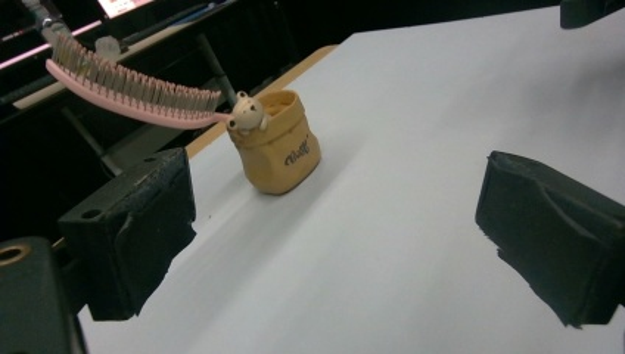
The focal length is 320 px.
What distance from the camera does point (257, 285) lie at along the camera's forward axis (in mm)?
249

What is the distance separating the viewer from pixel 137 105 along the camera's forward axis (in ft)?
0.752

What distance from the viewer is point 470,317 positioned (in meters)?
0.180

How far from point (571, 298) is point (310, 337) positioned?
16.6 cm

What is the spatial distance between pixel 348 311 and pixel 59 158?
168.1 centimetres

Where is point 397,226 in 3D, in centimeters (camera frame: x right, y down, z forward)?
(6.6, 3.8, 24.8)

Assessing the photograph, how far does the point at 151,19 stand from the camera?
156.4 centimetres

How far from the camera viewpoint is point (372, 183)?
0.296 metres

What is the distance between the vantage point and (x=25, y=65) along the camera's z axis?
1.220m

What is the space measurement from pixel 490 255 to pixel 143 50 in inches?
46.87

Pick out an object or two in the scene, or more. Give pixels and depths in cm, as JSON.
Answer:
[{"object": "tan pot", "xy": [277, 152], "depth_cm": 30.1}, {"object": "pink hairbrush", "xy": [126, 92], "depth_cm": 22.8}]

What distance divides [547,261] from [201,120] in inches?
9.58

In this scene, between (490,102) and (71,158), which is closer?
(490,102)

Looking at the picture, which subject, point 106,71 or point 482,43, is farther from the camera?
point 482,43

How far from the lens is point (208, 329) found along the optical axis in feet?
0.760

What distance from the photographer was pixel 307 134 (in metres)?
0.323

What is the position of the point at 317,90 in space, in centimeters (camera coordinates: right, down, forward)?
(0.8, -13.8, 50.9)

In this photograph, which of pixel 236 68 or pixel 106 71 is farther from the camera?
pixel 236 68
